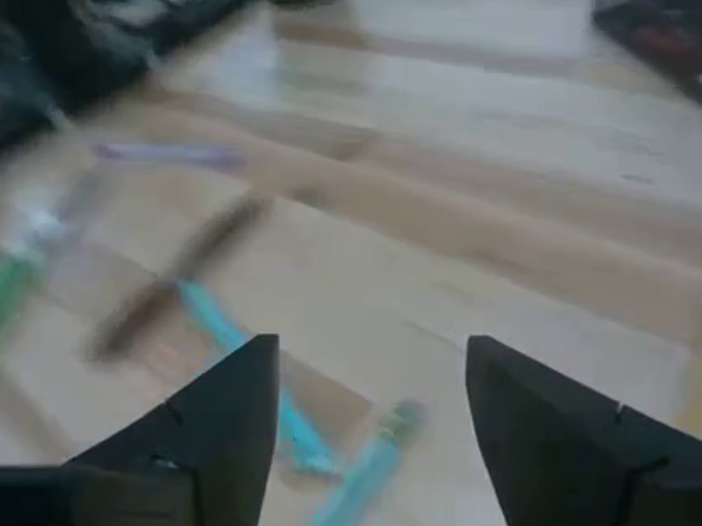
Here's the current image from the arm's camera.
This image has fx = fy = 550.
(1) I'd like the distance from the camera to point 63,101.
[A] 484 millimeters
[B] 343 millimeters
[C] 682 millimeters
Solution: A
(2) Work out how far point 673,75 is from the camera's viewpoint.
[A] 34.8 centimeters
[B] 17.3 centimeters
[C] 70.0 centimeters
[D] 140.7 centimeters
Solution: A
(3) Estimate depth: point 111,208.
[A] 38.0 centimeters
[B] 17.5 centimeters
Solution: A
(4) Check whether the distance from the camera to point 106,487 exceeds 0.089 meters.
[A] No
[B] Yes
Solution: A
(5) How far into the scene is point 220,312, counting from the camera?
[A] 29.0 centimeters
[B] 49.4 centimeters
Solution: A
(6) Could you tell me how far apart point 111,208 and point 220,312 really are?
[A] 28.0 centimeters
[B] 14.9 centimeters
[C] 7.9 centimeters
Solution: B
